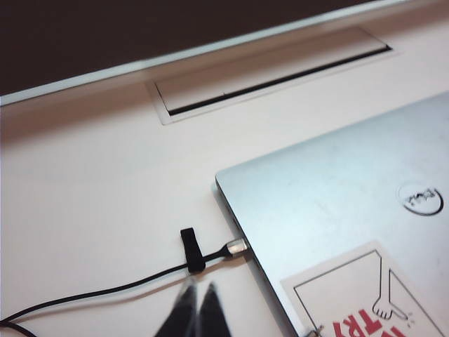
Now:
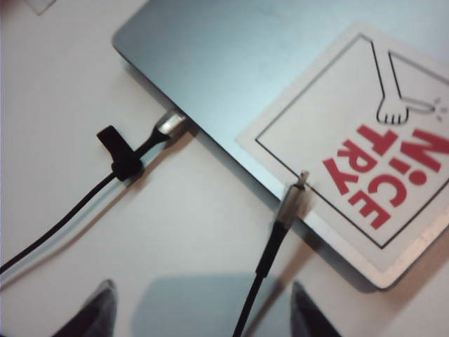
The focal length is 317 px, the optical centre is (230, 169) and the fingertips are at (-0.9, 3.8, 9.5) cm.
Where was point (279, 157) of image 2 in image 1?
[306, 307]
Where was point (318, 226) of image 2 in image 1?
out of view
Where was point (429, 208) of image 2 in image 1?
out of view
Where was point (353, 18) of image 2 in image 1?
[373, 236]
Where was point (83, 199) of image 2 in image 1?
[157, 274]
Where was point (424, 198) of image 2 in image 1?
out of view
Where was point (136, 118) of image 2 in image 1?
[209, 230]
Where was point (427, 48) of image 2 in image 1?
[413, 277]
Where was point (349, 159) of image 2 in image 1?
[349, 328]
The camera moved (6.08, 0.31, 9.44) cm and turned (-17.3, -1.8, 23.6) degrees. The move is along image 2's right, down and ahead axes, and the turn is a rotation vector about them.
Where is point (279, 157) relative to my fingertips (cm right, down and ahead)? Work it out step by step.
In image 1: (306, 307)
Lens distortion: small
Corrected for the turn = (306, 307) rotated by (17.3, 1.8, -23.6) degrees = (339, 166)
Parallax in x = 339 - 279 = 60 px
Pixels from centre = 339 - 230 = 109 px
Depth = (focal length * move right - pixels from centre * move ahead) / parallax = (317 * 6.08 - 109 * 9.44) / 60 = (1927.36 - 1028.96) / 60 = 898.4 / 60 = 15.0 cm
Right of the camera = (x - centre x) * depth / focal length = (279 - 230) * 15.0 / 317 = 2.3 cm
Down from the camera = (y - centre y) * depth / focal length = (157 - 169) * 15.0 / 317 = -0.6 cm
From the fingertips = (right, down, depth) - fingertips = (2.3, -0.6, 15.0) - (-0.9, 3.8, 9.5) = (3.2, -4.4, 5.5) cm
Between the fingers? no
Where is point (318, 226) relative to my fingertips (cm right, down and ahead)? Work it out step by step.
In image 1: out of view, so can't triangulate
Depth by eye: about 13.9 cm
Right of the camera = (x - centre x) * depth / focal length = (318 - 230) * 13.9 / 317 = 3.9 cm
Down from the camera = (y - centre y) * depth / focal length = (226 - 169) * 13.9 / 317 = 2.5 cm
From the fingertips = (right, down, depth) - fingertips = (3.9, 2.5, 13.9) - (-0.9, 3.8, 9.5) = (4.8, -1.3, 4.4) cm
Between the fingers? no
